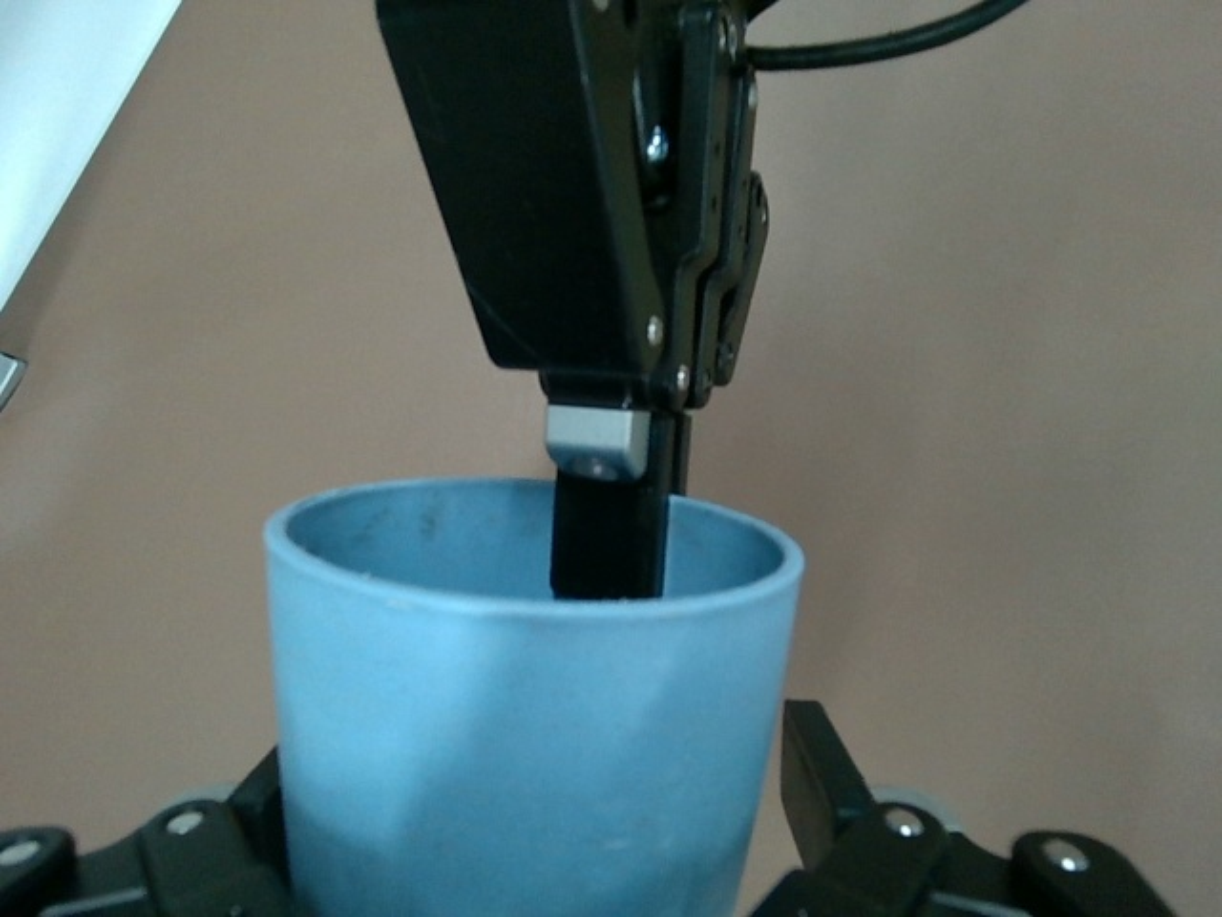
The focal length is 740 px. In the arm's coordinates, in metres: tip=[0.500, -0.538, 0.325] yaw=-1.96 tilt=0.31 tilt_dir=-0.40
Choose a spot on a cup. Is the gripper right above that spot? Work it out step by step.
Cup: at (518, 709)
Going straight down, the gripper lands at: (570, 746)
Gap right in the picture ≈ -0.002 m
Gap up in the picture ≈ 0.015 m
Picture right, in the arm's axes = (cos(yaw), sin(yaw)) = (cos(-1.96), sin(-1.96)) = (-0.379, -0.925)
Picture up, in the arm's axes = (-sin(yaw), cos(yaw)) = (0.925, -0.379)
Move = gap right × picture right + gap up × picture up = -0.002 × (-0.379, -0.925) + 0.015 × (0.925, -0.379) = (0.015, -0.004) m
Goal = tip + move = (0.500, -0.538) + (0.015, -0.004) = (0.515, -0.542) m
Distance to move = √(0.015² + (-0.004)²) = 0.016 m
Lined up (within 0.02 m)? 0.016 < 0.02, so yes
